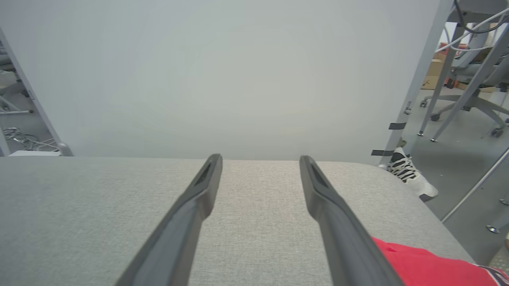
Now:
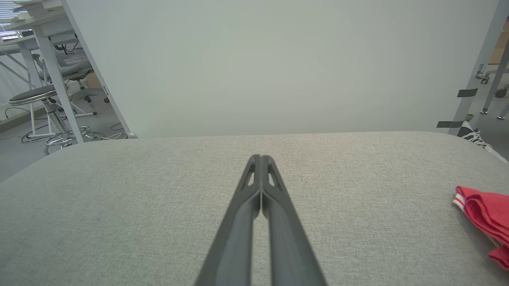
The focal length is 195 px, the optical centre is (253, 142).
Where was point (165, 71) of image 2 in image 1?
[100, 80]
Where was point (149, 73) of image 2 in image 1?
[81, 79]
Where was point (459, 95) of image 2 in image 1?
[390, 127]
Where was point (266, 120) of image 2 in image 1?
[212, 139]
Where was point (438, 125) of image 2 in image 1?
[372, 153]
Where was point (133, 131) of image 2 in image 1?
[65, 142]
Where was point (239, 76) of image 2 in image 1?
[183, 92]
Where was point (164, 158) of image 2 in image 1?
[76, 189]
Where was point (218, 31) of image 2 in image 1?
[159, 44]
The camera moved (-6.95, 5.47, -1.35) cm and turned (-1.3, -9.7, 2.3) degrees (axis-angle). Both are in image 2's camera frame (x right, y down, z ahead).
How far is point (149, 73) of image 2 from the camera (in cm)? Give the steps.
Match in image 1: (81, 79)
Lens distortion: too large to triangulate
Depth by eye ≈ 68.6 cm
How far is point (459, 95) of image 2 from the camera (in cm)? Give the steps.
Match in image 1: (390, 127)
Lens distortion: too large to triangulate
Depth by eye ≈ 49.5 cm
